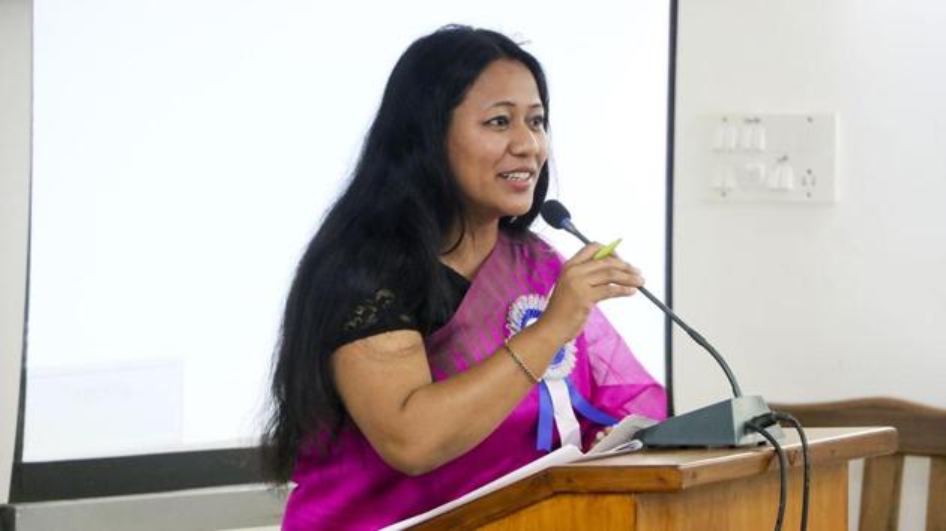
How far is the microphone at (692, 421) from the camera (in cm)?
408.6
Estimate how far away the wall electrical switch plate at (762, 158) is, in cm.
547.8
